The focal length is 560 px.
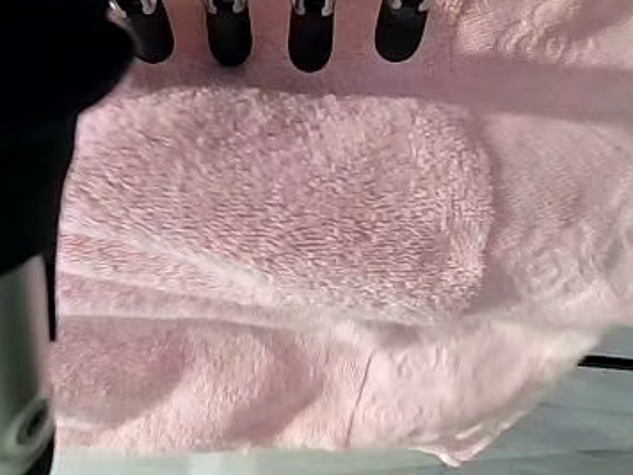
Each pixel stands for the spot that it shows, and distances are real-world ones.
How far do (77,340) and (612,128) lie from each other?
0.209 meters

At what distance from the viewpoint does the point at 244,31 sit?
0.157 m

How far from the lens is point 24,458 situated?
82mm

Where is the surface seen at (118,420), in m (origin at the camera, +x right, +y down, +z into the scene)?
(-0.088, 0.080, 0.249)

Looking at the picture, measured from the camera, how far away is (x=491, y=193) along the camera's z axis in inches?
7.06

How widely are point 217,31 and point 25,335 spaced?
106 millimetres

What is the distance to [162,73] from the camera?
154 millimetres

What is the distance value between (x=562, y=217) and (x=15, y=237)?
0.170m

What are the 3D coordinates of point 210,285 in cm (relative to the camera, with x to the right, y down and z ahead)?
(-3.3, 1.5, 17.3)

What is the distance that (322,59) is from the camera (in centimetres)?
16.9

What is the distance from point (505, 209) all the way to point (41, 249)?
0.484 ft

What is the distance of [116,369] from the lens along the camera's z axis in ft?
0.772

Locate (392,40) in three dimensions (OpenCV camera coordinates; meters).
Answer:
(0.022, -0.058, 0.162)

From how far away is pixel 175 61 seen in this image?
0.507ft

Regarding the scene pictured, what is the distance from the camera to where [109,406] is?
0.802ft

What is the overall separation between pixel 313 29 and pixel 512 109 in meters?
0.067

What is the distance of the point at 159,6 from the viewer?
13.2 cm
